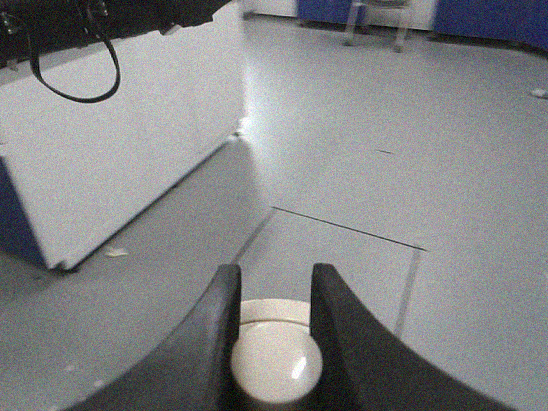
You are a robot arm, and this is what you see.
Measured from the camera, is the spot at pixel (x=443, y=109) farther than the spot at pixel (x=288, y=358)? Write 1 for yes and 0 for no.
1

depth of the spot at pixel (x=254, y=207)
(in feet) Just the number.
5.9

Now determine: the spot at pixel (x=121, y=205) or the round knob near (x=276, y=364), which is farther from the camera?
spot at pixel (x=121, y=205)

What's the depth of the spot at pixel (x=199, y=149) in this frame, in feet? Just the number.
6.5

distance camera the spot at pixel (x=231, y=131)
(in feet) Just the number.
7.3

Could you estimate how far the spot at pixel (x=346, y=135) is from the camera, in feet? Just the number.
7.7

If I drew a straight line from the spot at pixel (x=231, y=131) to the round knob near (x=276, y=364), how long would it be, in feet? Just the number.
7.2

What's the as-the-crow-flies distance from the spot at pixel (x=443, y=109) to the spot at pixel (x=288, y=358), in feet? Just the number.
9.5

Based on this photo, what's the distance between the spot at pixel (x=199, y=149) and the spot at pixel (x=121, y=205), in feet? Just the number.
1.7

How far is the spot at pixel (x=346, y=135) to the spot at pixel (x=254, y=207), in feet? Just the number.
2.7

